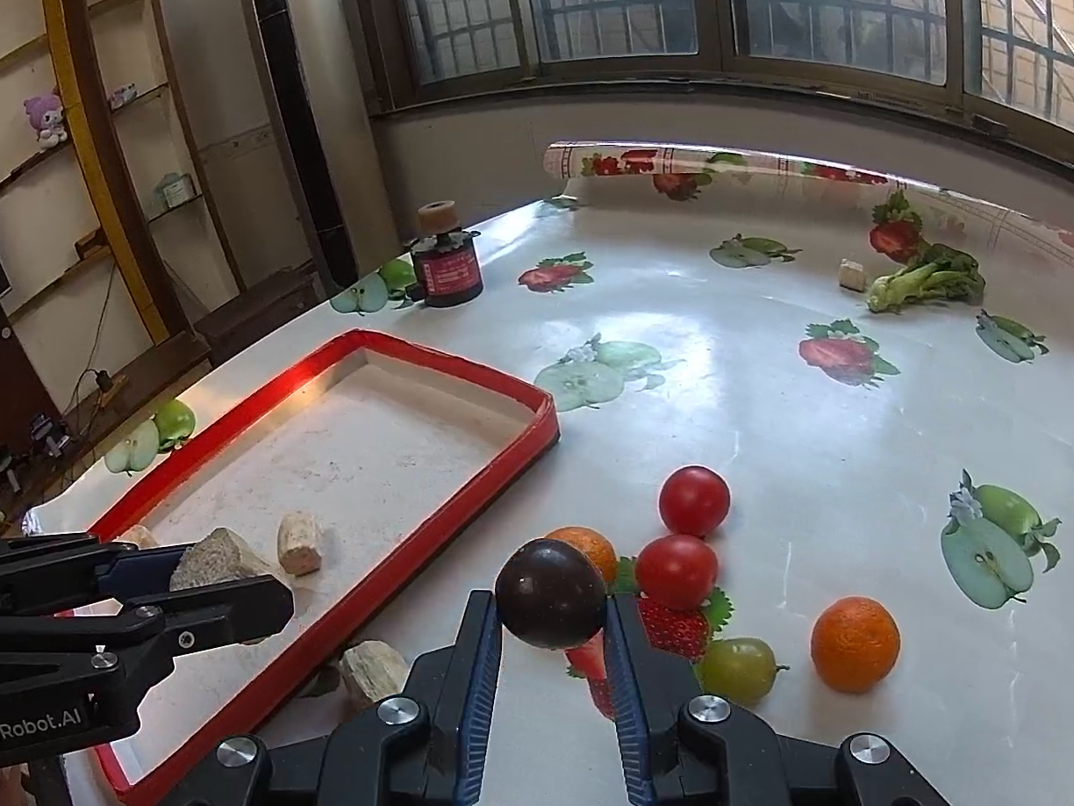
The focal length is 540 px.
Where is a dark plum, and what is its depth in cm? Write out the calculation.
Location: (552, 593)
Opposite edges: (495, 594), (606, 594)
Apparent size = 606 - 495 = 111 px
Actual size ~ 2.4 cm
Depth = focal length * actual size / apparent size = 540 * 2.4 / 111 = 11.7 cm
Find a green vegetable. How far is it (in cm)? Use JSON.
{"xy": [927, 276], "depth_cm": 36.7}
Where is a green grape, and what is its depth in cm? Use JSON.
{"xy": [740, 668], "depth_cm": 17.6}
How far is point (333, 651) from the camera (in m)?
0.216
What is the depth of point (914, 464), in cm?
25.3
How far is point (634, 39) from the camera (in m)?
1.252
